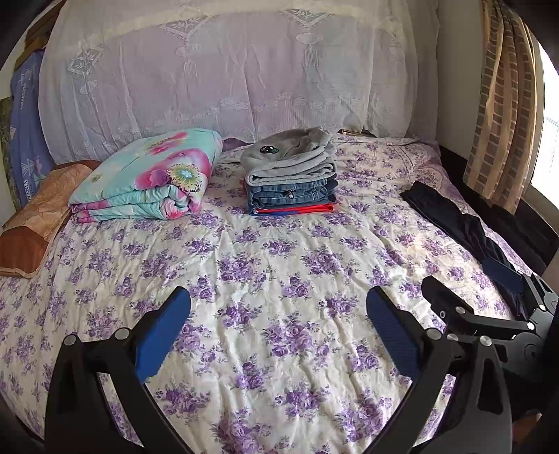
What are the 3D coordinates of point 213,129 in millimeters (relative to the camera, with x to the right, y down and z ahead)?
(-247, -387, 743)

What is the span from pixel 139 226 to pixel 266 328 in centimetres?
38.0

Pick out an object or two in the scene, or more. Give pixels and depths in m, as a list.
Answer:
- pants (451, 220): 0.510 m

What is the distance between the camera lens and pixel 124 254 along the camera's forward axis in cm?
36.3

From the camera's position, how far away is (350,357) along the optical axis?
0.243 meters

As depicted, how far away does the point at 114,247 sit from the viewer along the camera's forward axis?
1.233 feet

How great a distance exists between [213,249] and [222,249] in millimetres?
17

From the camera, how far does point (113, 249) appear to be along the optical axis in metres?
0.370

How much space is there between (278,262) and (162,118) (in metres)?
0.709

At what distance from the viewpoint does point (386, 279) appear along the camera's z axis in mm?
359

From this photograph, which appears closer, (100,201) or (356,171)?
(100,201)

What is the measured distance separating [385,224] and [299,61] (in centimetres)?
63.2

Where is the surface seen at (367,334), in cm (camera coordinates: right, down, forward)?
(13.3, 15.5, 27.2)

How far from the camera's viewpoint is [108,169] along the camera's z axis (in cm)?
47.9

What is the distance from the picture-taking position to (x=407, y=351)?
0.063 metres

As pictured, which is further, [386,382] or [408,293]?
[408,293]

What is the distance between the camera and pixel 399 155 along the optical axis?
0.727m

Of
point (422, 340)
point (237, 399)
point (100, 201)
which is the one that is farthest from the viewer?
point (100, 201)
